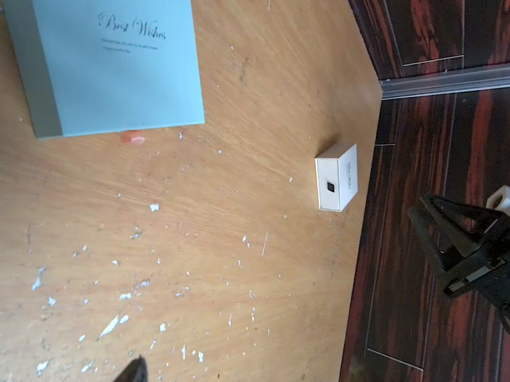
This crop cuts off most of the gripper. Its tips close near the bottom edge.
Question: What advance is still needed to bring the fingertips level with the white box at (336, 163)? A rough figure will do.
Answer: roughly 35 cm

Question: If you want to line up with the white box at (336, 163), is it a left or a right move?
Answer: right

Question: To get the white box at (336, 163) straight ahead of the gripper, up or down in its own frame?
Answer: down

